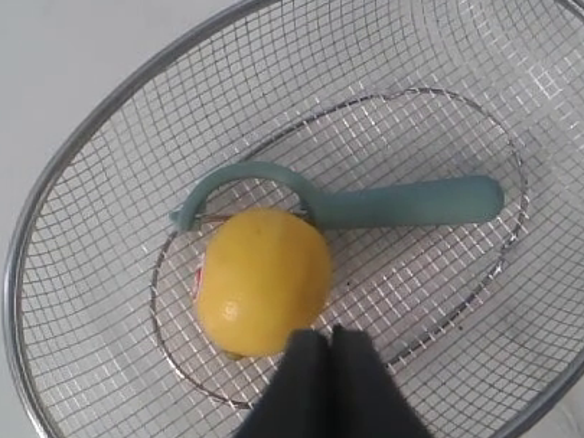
Is the spot at pixel column 267, row 39 less than 70 cm away from where the picture was taken? Return a boolean. -> true
Give me the depth of the spot at pixel column 257, row 28. -> Approximately 33.5 cm.
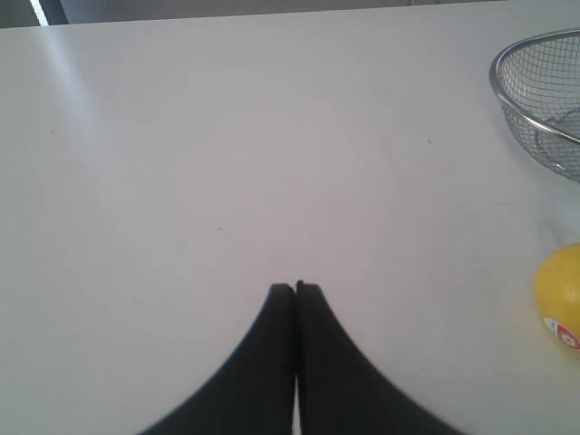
Is the spot at pixel column 85, row 227 less than 43 cm away from where the picture was taken? Return a boolean. -> true
Give me the depth of the spot at pixel column 204, row 389. -> Approximately 7.2 cm.
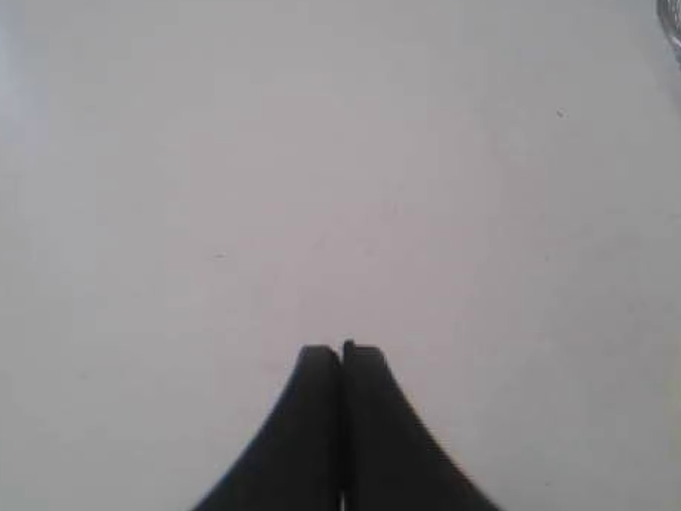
Is the spot at pixel column 250, row 237 less than 20 cm away from where the picture was taken? Return a boolean. -> false
Give me the depth of the spot at pixel column 64, row 406. -> Approximately 27.5 cm.
